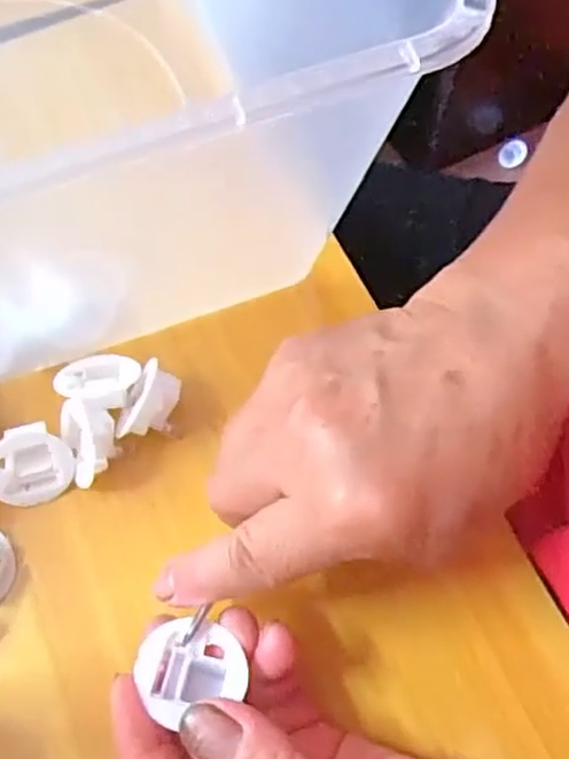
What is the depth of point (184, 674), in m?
0.218
